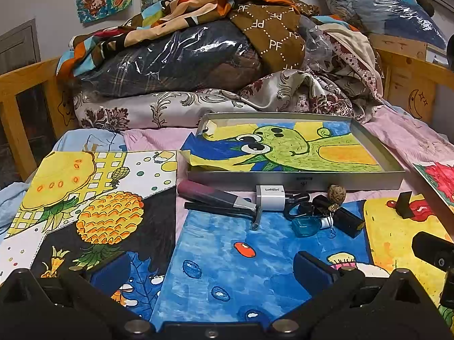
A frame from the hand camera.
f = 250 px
Putting the blue clip near (332, 231) and the maroon handle near (209, 198) in a lunchbox without changing their sideways order in the image, on which side does the blue clip near (332, 231) end up: left or right?
right
If the maroon handle near (209, 198) tows the black lighter near (349, 219) behind it, which way is the pair heading in the image, right or left?
left
Would it be a mistake to describe the blue clip near (332, 231) as being to the right of the dark block near (403, 204) in this photo?
yes
